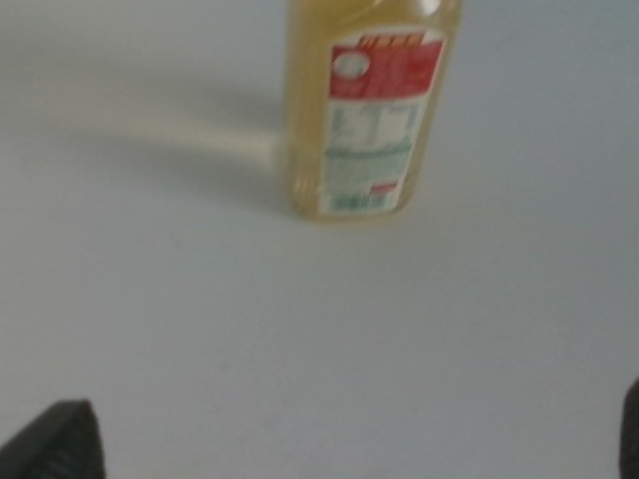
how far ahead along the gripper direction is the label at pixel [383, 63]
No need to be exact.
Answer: Close to 24 centimetres.
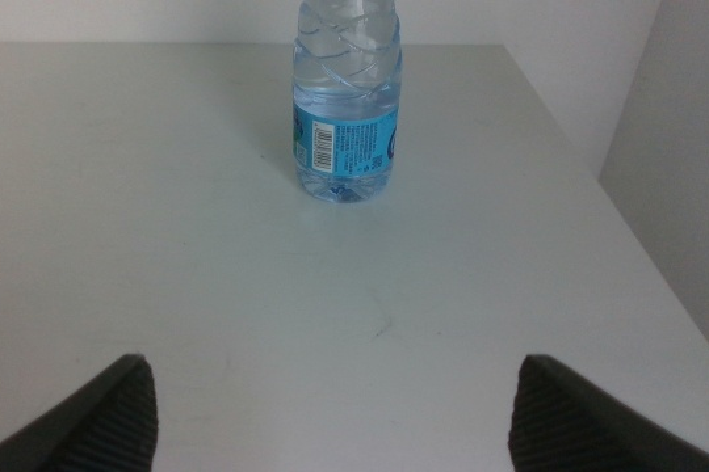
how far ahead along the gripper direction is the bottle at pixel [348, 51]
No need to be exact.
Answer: Close to 23 centimetres.
